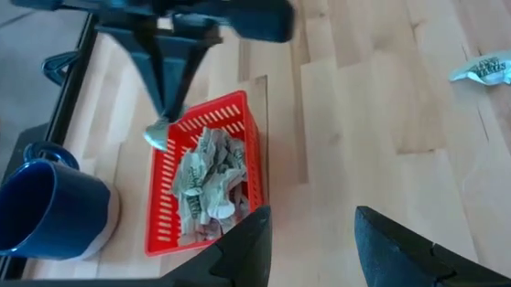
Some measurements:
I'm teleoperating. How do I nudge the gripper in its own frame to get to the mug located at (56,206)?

Move the gripper 0.246 m to the left, 0.084 m down and 0.170 m forward.

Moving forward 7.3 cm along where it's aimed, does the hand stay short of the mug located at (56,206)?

yes

